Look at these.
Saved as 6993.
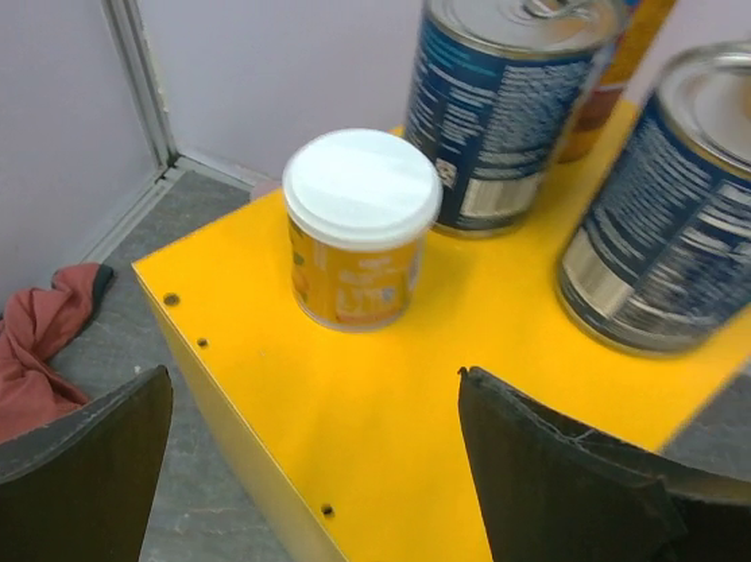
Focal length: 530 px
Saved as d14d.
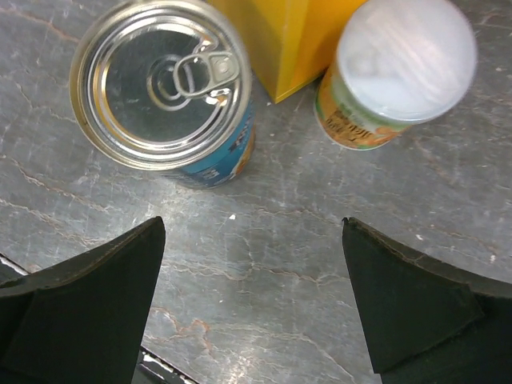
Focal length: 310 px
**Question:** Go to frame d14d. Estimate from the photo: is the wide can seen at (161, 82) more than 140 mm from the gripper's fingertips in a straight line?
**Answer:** Nope

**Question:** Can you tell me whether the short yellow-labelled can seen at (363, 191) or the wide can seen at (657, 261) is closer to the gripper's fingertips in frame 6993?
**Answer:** short yellow-labelled can

